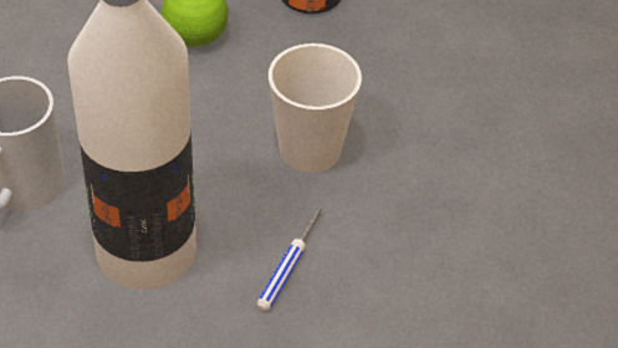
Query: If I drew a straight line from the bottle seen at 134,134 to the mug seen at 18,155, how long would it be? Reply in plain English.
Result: 7.3 inches or so.
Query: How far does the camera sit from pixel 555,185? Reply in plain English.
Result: 44.1 inches from the camera.
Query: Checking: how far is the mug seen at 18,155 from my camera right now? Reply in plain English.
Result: Its depth is about 40.0 inches.
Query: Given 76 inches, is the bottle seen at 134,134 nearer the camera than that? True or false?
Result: True
